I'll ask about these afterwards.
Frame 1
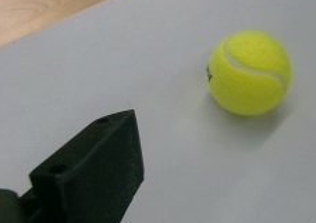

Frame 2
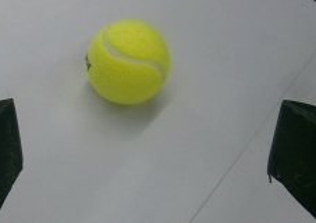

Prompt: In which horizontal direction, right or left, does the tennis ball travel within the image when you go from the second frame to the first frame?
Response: Right.

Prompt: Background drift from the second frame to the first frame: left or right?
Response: Right.

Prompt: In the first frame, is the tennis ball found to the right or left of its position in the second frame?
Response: Right.

